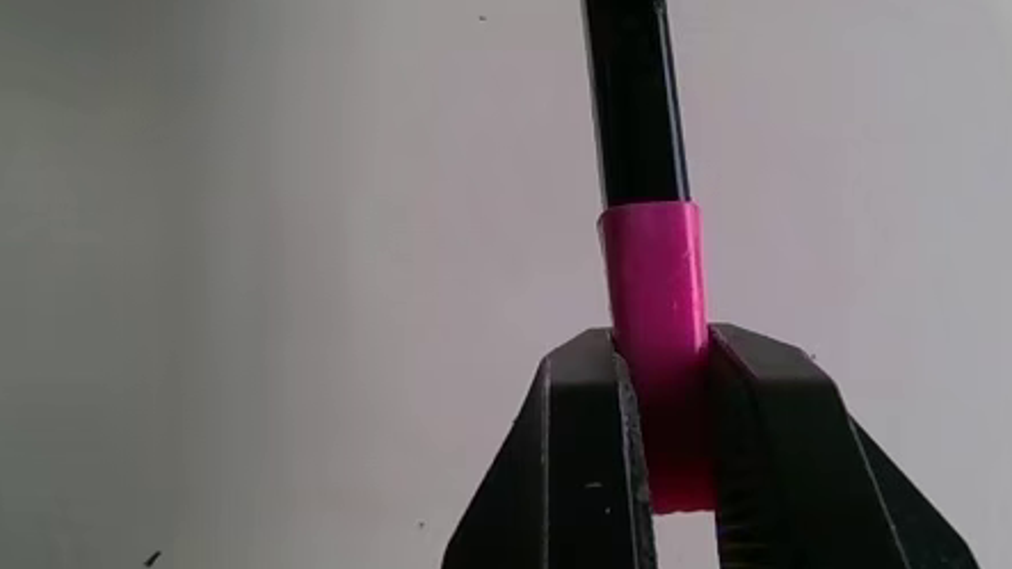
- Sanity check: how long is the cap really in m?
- ~0.031 m.
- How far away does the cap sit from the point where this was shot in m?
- ~0.091 m.
